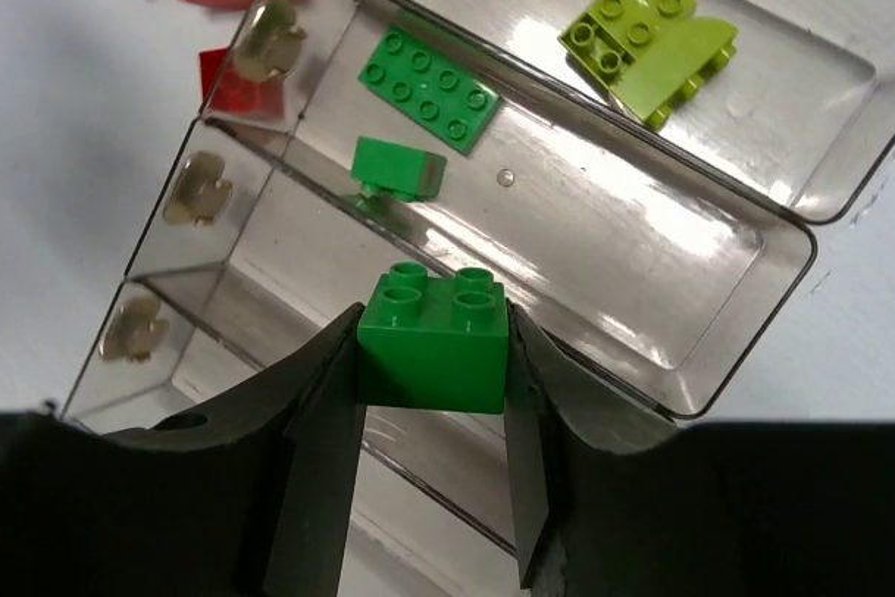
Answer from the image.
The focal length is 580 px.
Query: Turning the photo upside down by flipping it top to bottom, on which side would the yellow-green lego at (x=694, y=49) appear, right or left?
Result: right
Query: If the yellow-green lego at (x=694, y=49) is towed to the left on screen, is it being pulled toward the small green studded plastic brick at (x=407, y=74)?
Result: yes
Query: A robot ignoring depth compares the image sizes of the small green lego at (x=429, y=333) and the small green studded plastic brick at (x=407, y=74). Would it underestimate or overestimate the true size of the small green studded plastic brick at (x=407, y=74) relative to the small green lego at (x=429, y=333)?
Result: underestimate
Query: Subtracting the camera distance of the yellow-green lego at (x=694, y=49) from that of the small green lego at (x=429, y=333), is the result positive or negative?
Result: negative
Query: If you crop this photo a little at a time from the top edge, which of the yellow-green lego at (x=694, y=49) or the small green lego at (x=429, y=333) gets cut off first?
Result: the yellow-green lego
